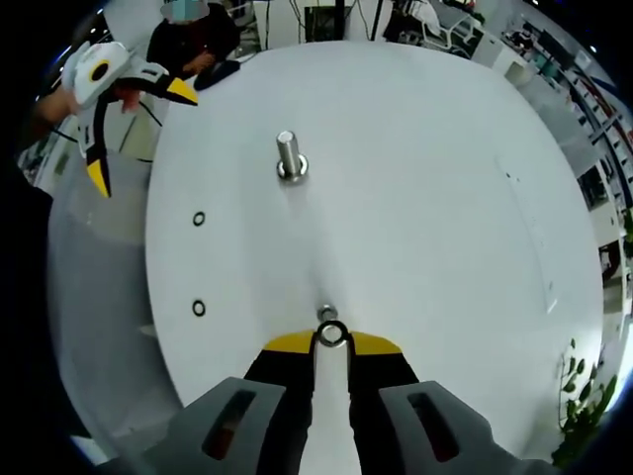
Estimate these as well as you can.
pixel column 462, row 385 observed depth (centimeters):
16.8
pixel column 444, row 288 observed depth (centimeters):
20.0
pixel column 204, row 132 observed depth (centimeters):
25.9
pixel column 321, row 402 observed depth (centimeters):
16.9
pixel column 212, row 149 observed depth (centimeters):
24.8
